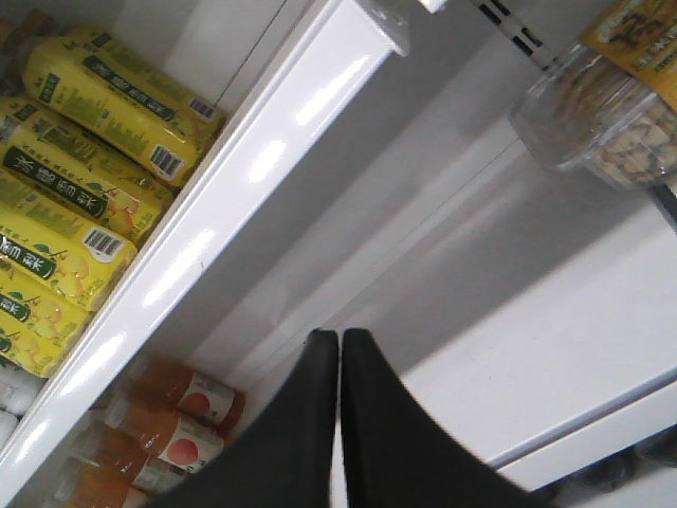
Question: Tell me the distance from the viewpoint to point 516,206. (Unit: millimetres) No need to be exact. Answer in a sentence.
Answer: The picture puts point 516,206 at a depth of 578 millimeters.

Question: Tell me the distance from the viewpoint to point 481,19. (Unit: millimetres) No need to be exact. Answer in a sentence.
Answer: The picture puts point 481,19 at a depth of 547 millimeters.

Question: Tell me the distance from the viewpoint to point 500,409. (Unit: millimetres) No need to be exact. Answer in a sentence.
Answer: The picture puts point 500,409 at a depth of 437 millimeters.

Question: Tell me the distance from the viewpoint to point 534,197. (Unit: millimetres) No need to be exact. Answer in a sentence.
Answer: The picture puts point 534,197 at a depth of 562 millimeters.

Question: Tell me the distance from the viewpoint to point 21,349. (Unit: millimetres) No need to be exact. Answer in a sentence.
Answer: The picture puts point 21,349 at a depth of 515 millimeters.

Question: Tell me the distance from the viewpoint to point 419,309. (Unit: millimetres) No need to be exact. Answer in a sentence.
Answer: The picture puts point 419,309 at a depth of 632 millimeters.

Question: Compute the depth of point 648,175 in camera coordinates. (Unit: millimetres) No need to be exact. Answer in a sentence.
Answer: The distance between the lens and point 648,175 is 408 millimeters.

